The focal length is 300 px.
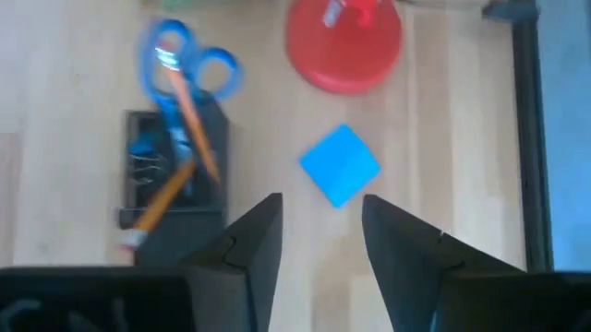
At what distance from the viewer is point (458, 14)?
0.421 m

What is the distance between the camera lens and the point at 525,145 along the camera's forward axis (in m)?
0.413

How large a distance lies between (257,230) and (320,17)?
355mm

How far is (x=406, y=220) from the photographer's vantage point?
0.272 ft

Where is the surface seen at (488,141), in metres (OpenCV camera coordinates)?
(0.269, -0.035, 0.412)

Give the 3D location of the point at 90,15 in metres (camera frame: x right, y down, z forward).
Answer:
(-0.246, -0.184, 0.359)

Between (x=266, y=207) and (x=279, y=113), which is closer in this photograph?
(x=266, y=207)

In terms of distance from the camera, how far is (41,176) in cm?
33.4

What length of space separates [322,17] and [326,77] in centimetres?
7.8

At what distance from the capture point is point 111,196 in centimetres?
34.2

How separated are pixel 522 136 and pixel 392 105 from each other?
19.4 cm

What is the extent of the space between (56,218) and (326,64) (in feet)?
1.173

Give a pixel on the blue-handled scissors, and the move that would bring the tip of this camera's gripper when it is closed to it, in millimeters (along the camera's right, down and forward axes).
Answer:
(185, 64), offset (-104, -106, 146)

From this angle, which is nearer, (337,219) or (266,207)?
(266,207)

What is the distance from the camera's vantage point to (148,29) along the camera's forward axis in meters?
0.366

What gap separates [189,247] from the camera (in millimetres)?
340

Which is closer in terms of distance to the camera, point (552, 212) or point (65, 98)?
point (65, 98)

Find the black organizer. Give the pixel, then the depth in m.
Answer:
(138, 199), 0.324 m

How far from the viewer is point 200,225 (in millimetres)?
343
